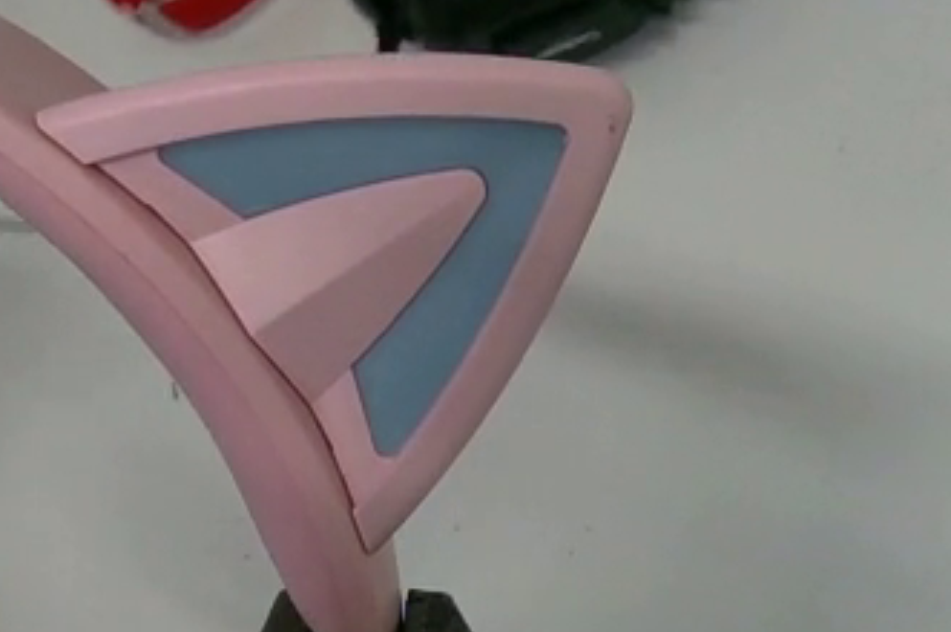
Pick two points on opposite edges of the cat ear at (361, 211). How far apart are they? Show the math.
Physical size: about 3.7 cm
Edges: (234, 311), (552, 64)
Size in pixels = sqrt((552 - 234)^2 + (311 - 64)^2) = 403 px
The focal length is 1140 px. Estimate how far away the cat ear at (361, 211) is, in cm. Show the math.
Distance from the camera = focal length * physical size / size in pixels = 1140 * 3.7 / 403 = 10.5 cm
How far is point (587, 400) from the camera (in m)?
0.42
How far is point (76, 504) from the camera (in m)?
0.59
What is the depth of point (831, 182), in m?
0.37
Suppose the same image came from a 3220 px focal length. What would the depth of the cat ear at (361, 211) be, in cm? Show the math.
Distance from the camera = focal length * physical size / size in pixels = 3220 * 3.7 / 403 = 29.6 cm
